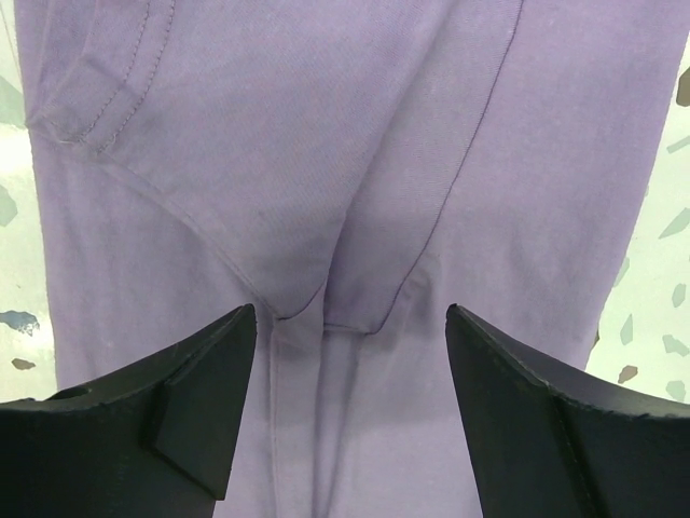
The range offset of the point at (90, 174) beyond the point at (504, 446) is 0.056 m.
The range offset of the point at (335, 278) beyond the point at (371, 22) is 0.024 m.
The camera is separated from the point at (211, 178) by 0.156 m.
